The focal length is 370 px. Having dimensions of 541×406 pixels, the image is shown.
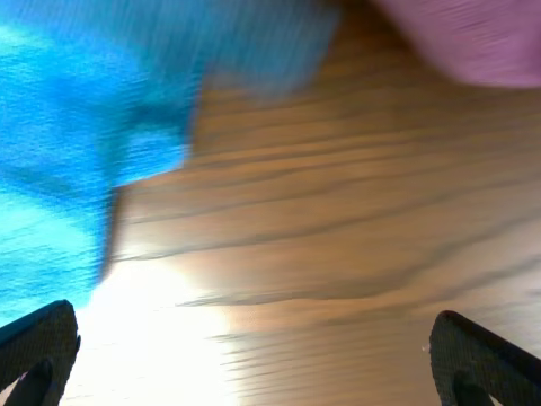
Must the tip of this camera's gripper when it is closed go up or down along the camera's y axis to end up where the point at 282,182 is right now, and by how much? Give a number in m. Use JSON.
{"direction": "up", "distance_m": 0.043}

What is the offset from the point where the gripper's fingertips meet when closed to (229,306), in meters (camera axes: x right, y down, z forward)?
(-0.014, 0.013, 0.074)

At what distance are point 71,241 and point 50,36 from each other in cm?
8.2

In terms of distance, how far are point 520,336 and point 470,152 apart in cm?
10.3

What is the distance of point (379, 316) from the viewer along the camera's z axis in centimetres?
18.0

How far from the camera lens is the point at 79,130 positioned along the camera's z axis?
0.142 metres

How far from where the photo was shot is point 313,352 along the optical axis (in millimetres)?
181

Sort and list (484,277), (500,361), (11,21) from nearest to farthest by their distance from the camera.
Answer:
(500,361)
(11,21)
(484,277)

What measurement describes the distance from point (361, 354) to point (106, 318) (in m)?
0.124

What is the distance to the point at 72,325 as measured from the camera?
0.302 feet

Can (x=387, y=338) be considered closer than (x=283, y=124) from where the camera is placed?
No

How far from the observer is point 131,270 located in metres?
0.159

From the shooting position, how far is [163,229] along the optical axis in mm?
156

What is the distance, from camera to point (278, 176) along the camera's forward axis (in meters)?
0.157

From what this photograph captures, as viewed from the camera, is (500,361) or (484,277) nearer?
(500,361)

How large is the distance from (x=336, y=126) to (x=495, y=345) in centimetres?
10.1

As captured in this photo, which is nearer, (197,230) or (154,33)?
(154,33)

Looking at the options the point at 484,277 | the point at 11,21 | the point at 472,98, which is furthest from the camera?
the point at 484,277

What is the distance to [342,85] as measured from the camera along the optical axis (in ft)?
0.494

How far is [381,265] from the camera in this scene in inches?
6.82

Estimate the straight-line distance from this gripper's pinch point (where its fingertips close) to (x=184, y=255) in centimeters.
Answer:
7.4

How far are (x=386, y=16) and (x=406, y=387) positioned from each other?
17.8cm

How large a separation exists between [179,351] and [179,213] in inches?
2.67

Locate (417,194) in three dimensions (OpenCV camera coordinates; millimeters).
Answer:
(65, -4, 166)

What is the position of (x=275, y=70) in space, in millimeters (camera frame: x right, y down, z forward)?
(2, -53, 146)

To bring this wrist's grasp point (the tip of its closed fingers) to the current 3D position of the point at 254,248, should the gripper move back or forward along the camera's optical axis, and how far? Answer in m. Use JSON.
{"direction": "forward", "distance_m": 0.069}

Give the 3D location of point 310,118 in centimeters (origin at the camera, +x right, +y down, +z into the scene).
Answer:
(1.6, -3.5, 15.2)
